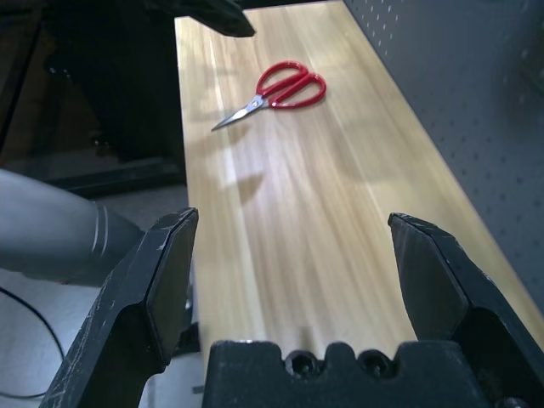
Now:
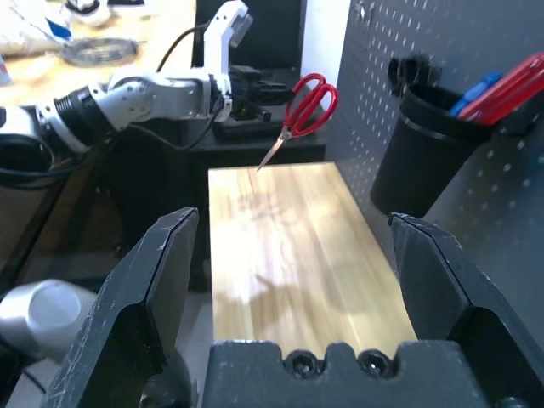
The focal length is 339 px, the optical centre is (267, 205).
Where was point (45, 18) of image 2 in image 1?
out of view
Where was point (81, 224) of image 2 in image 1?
[52, 121]
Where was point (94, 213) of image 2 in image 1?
[66, 108]
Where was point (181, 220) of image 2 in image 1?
on the gripper
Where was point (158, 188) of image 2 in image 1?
[125, 63]
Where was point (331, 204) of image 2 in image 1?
[339, 50]
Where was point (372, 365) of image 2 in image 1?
on the gripper
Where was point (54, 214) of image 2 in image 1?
[20, 112]
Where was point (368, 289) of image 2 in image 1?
[391, 151]
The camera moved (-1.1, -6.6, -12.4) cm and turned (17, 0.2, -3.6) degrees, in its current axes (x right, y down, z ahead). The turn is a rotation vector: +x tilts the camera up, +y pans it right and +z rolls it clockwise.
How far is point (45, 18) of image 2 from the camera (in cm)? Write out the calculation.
Match in image 1: out of view, so can't triangulate
Depth ≈ 97.9 cm
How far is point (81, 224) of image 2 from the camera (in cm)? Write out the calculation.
Match in image 1: (52, 121)
Lens distortion: small
With the camera's turn undone = (52, 121) rotated by (-17, -0.2, 3.6) degrees = (60, 210)
Disparity in x = 60 - 81 = -21 px
Pixels from centre = 60 - 267 = -207 px
Depth = (focal length · move right - pixels from centre · move ahead) / disparity = (339 · (-1.1) - (-207) · (-12.4)) / (-21) = (-372.9 - 2566.8) / (-21) = -2939.7 / (-21) = 140.0 cm
